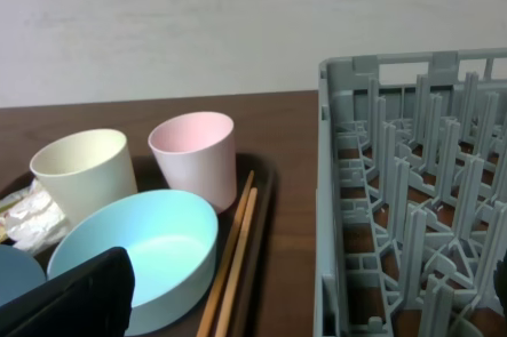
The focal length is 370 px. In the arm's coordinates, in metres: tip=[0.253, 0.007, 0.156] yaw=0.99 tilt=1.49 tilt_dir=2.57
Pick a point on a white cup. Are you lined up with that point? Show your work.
White cup: pixel (89, 189)
Going straight down, the gripper lands: below the image
Error right in the image: about -0.193 m
Error up in the image: about 0.183 m
Image right, in the arm's axes = (cos(yaw), sin(yaw)) = (cos(0.99), sin(0.99)) = (0.549, 0.836)
Image up, in the arm's axes = (-sin(yaw), cos(yaw)) = (-0.836, 0.549)
Move = error right * image right + error up * image up = -0.193 * (0.549, 0.836) + 0.183 * (-0.836, 0.549) = (-0.259, -0.061) m
Target = tip + move = (0.253, 0.007) + (-0.259, -0.061) = (-0.006, -0.054) m
Length of the move = sqrt((-0.259)^2 + (-0.061)^2) = 0.266 m
Lined up (within 0.02 m)? 0.266 >= 0.02, so no
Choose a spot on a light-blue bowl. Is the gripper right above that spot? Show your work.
Light-blue bowl: pixel (160, 223)
Going straight down, the gripper lands: below the image
Error right in the image: about -0.149 m
Error up in the image: about 0.191 m
Image right, in the arm's axes = (cos(yaw), sin(yaw)) = (cos(0.99), sin(0.99)) = (0.549, 0.836)
Image up, in the arm's axes = (-sin(yaw), cos(yaw)) = (-0.836, 0.549)
Move = error right * image right + error up * image up = -0.149 * (0.549, 0.836) + 0.191 * (-0.836, 0.549) = (-0.241, -0.020) m
Target = tip + move = (0.253, 0.007) + (-0.241, -0.020) = (0.012, -0.013) m
Length of the move = sqrt((-0.241)^2 + (-0.020)^2) = 0.242 m
Lined up (within 0.02 m)? 0.242 >= 0.02, so no
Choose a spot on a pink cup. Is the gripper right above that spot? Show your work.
Pink cup: pixel (191, 139)
Going straight down, the gripper lands: below the image
Error right in the image: about -0.130 m
Error up in the image: about 0.263 m
Image right, in the arm's axes = (cos(yaw), sin(yaw)) = (cos(0.99), sin(0.99)) = (0.549, 0.836)
Image up, in the arm's axes = (-sin(yaw), cos(yaw)) = (-0.836, 0.549)
Move = error right * image right + error up * image up = -0.130 * (0.549, 0.836) + 0.263 * (-0.836, 0.549) = (-0.291, 0.036) m
Target = tip + move = (0.253, 0.007) + (-0.291, 0.036) = (-0.038, 0.043) m
Length of the move = sqrt((-0.291)^2 + 0.036^2) = 0.293 m
Lined up (within 0.02 m)? 0.293 >= 0.02, so no
